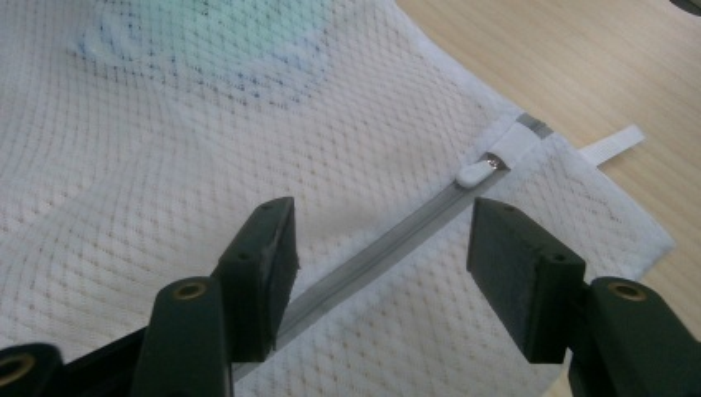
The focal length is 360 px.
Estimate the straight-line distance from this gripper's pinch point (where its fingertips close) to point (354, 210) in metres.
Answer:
0.05

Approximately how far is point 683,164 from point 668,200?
0.03 metres

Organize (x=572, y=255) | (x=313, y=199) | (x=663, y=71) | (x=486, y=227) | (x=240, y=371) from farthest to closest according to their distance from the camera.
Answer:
(x=663, y=71) > (x=313, y=199) > (x=240, y=371) > (x=486, y=227) > (x=572, y=255)

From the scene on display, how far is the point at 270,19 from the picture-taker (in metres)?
0.19

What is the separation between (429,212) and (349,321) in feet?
0.20

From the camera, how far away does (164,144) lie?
0.18m

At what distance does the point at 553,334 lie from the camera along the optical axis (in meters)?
0.07

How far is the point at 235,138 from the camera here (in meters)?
0.18

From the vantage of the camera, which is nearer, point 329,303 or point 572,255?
point 572,255

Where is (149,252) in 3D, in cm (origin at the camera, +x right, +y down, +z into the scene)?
(-8.8, 2.4, 15.7)

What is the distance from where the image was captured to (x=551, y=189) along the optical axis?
178 mm

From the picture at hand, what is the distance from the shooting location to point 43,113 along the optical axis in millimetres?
190

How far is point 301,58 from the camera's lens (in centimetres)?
19.2

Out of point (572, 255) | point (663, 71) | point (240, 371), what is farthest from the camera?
point (663, 71)

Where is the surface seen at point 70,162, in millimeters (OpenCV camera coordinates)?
(-139, -18, 178)

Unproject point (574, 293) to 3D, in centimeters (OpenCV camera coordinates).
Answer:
(4.3, 1.8, 6.9)

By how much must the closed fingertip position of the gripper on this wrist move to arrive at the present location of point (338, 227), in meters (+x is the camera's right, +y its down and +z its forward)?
(-0.014, 0.007, 0.050)

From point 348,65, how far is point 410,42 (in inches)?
1.67

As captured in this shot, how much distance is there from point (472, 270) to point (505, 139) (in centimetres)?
10.1

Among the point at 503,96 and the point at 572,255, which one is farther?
the point at 503,96

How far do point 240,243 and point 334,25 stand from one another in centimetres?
16.4

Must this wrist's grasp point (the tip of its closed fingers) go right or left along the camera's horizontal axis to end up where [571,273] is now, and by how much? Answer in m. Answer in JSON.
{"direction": "right", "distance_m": 0.033}

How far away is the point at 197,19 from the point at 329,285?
0.513 ft

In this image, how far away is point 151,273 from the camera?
153 mm

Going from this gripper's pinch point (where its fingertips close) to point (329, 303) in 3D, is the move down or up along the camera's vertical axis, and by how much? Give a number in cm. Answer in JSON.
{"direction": "down", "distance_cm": 3.6}

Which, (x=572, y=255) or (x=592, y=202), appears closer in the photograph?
(x=572, y=255)

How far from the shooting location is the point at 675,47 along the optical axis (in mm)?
219
